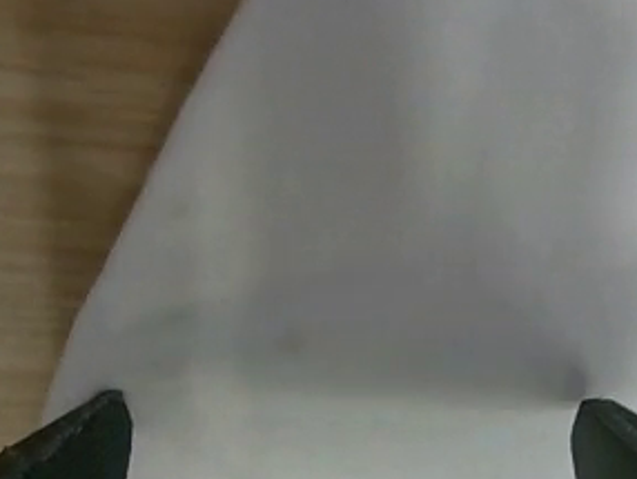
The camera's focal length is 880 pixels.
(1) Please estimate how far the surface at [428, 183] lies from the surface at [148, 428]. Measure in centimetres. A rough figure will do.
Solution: 7 cm
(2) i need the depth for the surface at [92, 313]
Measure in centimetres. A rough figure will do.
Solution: 15 cm
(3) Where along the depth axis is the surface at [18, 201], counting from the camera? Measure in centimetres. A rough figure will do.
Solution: 14 cm
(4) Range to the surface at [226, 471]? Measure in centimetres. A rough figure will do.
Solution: 16 cm
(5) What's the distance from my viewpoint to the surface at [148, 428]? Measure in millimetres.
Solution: 156 mm
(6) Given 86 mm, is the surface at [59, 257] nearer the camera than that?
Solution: no
